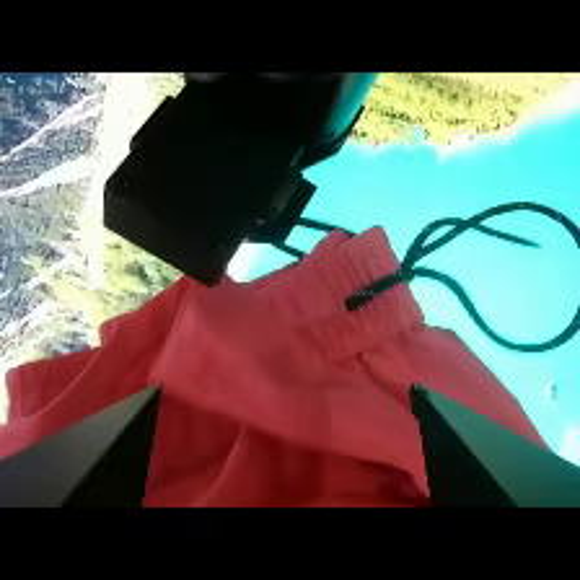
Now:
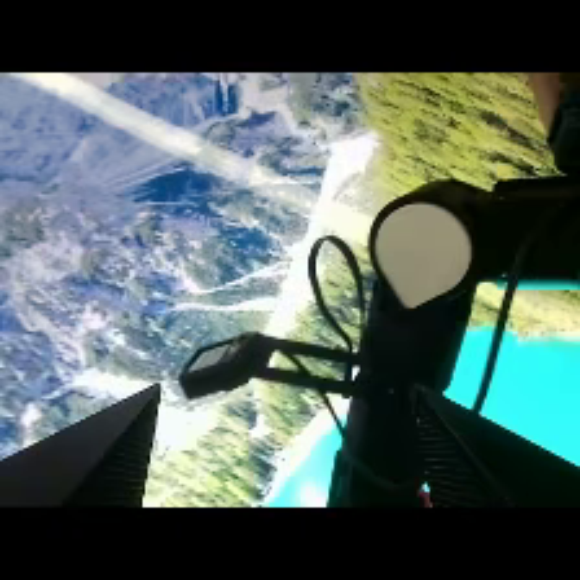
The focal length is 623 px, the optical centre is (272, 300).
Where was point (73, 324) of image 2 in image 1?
out of view
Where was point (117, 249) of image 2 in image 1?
out of view
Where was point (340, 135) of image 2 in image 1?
out of view
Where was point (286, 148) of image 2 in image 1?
out of view
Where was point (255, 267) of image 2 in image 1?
[51, 113]
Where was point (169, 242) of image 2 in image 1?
out of view
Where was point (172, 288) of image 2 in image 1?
out of view
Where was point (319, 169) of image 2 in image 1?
out of view
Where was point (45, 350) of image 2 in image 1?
out of view
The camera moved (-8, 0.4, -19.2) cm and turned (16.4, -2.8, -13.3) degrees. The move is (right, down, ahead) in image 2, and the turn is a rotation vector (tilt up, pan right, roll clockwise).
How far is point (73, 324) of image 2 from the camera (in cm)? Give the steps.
Match in image 1: out of view, so can't triangulate
Estimated depth ≈ 54.9 cm
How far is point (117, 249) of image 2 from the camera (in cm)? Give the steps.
Match in image 1: out of view, so can't triangulate
Estimated depth ≈ 59.5 cm
